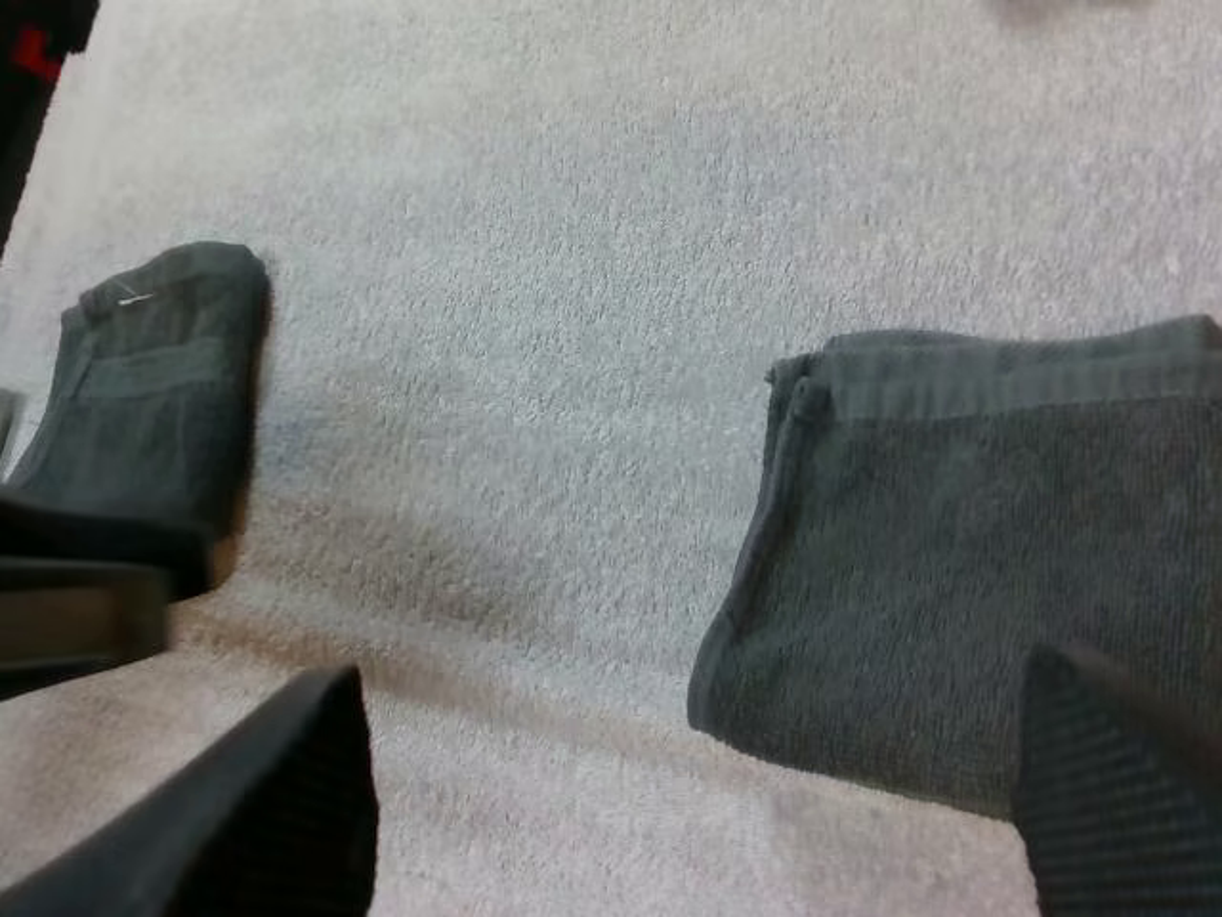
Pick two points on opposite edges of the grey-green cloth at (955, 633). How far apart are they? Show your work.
Actual size ≈ 15.7 cm
Edges: (955, 337), (955, 805)
Size in pixels = 805 - 337 = 468 px
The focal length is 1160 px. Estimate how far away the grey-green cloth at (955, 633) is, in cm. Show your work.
Distance = focal length × actual size / size in pixels = 1160 × 15.7 / 468 = 38.9 cm
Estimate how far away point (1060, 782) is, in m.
0.103
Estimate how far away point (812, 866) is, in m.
0.380
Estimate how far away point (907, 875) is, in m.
0.365
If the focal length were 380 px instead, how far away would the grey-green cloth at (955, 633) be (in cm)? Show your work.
Distance = focal length × actual size / size in pixels = 380 × 15.7 / 468 = 12.7 cm
